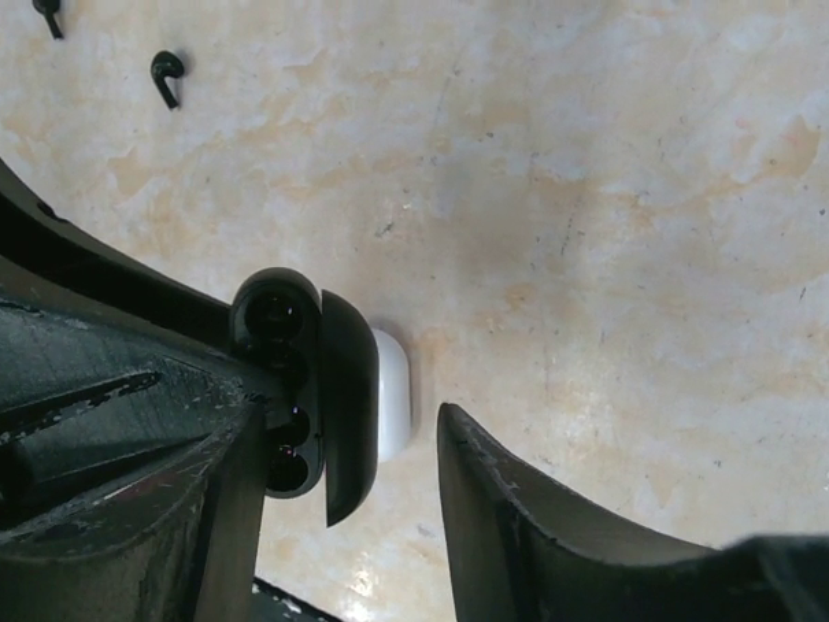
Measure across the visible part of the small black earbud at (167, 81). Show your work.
True size ≈ 2.8 cm
Opposite edges: (167, 51), (167, 104)
Size in the image = 104 − 51 = 53 px
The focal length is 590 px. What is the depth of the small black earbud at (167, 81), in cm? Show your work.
Distance = focal length × true size / size in the image = 590 × 2.8 / 53 = 31.2 cm
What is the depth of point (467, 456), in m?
0.107
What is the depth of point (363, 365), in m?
0.146
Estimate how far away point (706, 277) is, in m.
0.228
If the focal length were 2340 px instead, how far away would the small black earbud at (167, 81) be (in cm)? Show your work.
Distance = focal length × true size / size in the image = 2340 × 2.8 / 53 = 123.6 cm
